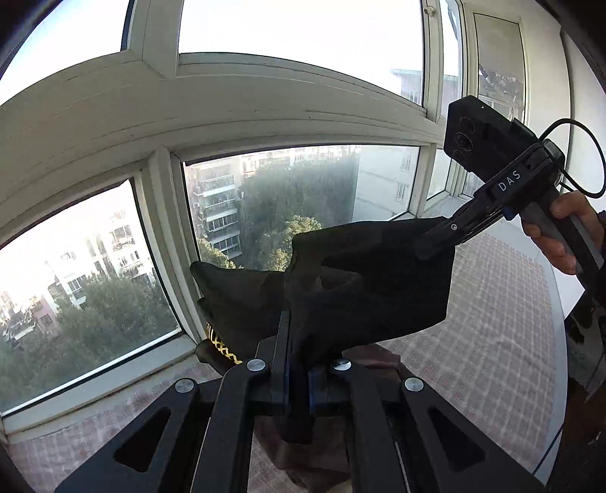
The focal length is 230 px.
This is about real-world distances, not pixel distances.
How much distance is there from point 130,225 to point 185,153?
0.127 meters

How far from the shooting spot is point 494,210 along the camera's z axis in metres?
0.111

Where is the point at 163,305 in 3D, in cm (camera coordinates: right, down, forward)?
(-23.0, 8.2, 34.2)

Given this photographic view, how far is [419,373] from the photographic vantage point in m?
0.336

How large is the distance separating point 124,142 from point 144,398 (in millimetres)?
374

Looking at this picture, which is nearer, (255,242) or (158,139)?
(158,139)

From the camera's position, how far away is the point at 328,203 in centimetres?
54.1

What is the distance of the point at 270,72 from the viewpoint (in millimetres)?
242

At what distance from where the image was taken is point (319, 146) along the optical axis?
0.434 metres

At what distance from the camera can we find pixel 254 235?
0.430 metres

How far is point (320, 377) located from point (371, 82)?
611mm

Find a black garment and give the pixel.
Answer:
(356, 288)

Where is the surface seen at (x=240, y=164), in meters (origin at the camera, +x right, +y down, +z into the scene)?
(-0.094, -0.147, 0.341)

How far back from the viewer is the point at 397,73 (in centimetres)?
48.3

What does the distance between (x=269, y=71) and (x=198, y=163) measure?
0.165 meters

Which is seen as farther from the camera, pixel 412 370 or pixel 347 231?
pixel 412 370

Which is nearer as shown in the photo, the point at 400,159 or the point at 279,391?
the point at 279,391

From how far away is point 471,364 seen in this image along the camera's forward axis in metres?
0.333
